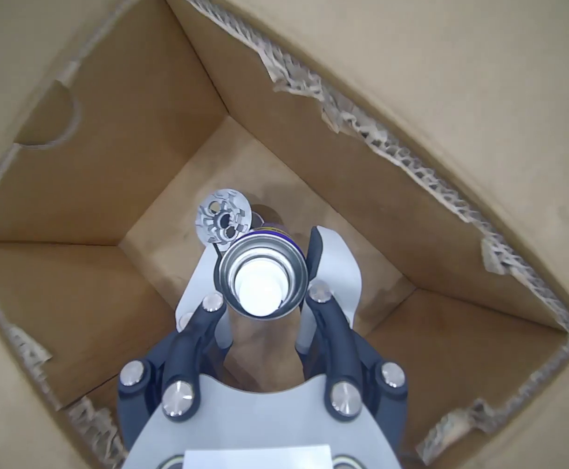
| point (308, 351) camera range | 9 cm |
| the spray can seen at (261, 278) distance from viewpoint | 9 cm |
| the small round grey disc seen at (224, 220) observed depth | 21 cm |
| measured depth of point (469, 415) | 10 cm |
| point (31, 229) rearward offset from point (490, 103) | 9 cm |
| camera range to point (377, 135) | 10 cm |
